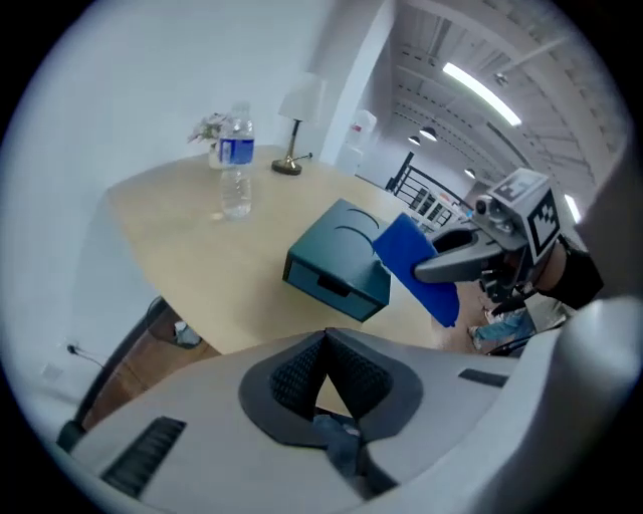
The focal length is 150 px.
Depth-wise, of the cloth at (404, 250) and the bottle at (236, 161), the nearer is the cloth.
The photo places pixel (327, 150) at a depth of 123 cm.
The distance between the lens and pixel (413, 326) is 25 cm.
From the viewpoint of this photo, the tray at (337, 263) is 20 cm away.
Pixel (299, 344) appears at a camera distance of 8 cm.
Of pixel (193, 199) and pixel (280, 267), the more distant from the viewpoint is pixel (193, 199).
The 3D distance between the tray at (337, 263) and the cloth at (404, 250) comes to 9 cm.
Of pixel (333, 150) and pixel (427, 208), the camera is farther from pixel (427, 208).
